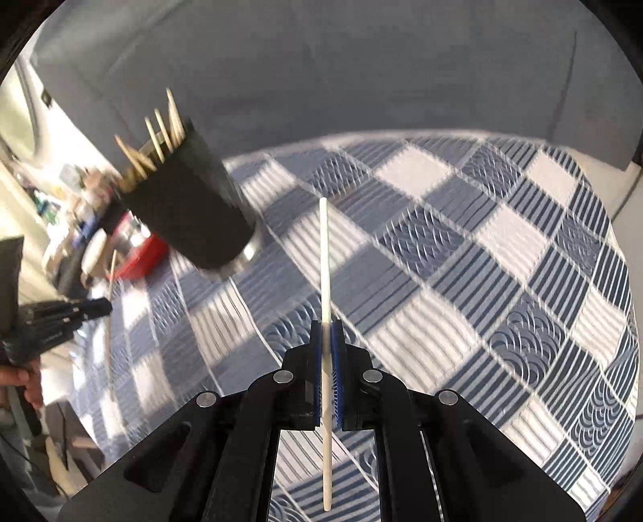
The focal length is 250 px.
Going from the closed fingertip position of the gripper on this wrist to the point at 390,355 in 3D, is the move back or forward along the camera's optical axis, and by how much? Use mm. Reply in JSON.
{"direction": "forward", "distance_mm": 64}

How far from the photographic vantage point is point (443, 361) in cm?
17.6

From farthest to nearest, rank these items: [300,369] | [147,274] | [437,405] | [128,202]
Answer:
1. [147,274]
2. [128,202]
3. [300,369]
4. [437,405]

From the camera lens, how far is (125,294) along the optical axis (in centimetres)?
35.1

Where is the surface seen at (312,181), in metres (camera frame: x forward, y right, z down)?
(0.321, -0.011, -0.116)

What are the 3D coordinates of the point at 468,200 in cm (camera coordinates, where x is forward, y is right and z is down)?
(23.8, 16.7, -7.6)

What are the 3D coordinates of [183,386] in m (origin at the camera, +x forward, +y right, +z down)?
(0.233, -0.160, 0.139)

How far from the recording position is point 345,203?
0.29 metres

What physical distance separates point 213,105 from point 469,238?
40.4cm

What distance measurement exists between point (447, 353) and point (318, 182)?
25.4cm

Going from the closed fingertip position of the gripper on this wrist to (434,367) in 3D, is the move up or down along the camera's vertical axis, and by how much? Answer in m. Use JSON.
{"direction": "down", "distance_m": 0.045}

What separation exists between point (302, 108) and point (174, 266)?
303 millimetres

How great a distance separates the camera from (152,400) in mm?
234

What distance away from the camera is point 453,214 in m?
0.24

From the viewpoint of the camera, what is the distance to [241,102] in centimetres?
30.1

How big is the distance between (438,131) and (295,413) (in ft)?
1.25

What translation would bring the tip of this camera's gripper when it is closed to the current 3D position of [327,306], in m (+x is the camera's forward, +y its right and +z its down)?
(0.004, 0.003, -0.015)

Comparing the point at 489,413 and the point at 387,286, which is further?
the point at 387,286

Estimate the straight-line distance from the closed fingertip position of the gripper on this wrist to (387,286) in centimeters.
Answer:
11.4

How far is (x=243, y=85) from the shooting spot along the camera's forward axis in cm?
27.3

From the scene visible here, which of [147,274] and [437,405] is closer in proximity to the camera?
[437,405]

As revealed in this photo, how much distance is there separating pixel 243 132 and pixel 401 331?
37.9cm

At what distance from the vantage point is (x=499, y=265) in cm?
19.5

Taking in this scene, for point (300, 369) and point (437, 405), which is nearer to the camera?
point (437, 405)

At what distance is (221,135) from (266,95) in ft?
0.41

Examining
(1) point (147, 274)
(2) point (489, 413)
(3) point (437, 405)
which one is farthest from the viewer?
(1) point (147, 274)

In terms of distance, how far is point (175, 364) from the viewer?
250mm
